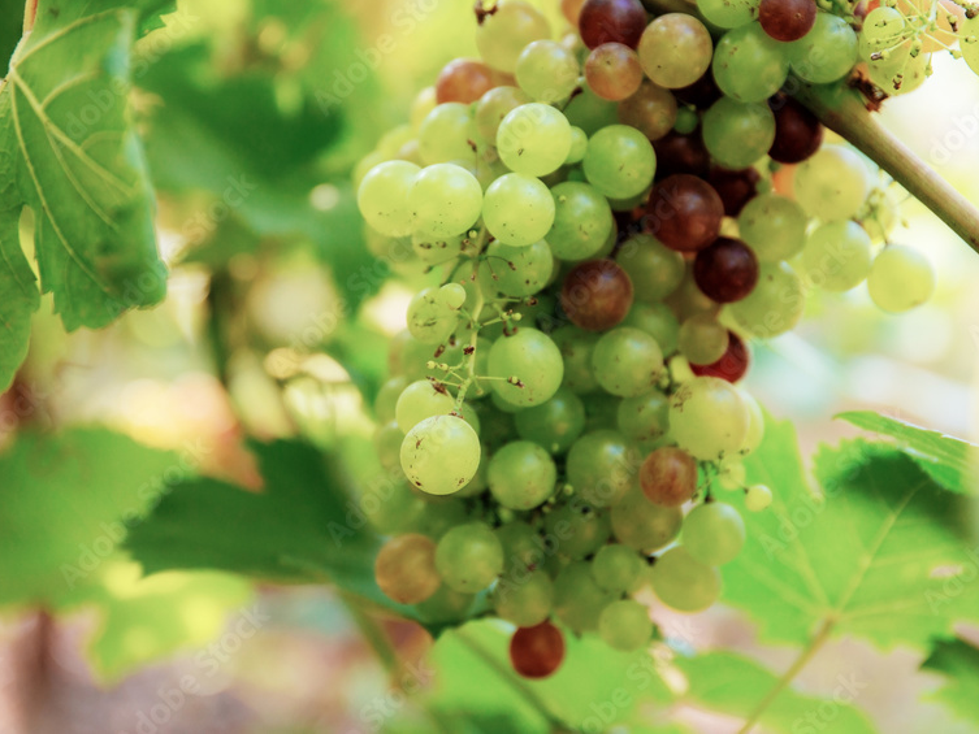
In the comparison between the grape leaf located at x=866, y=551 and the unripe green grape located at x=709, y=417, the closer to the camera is the unripe green grape.
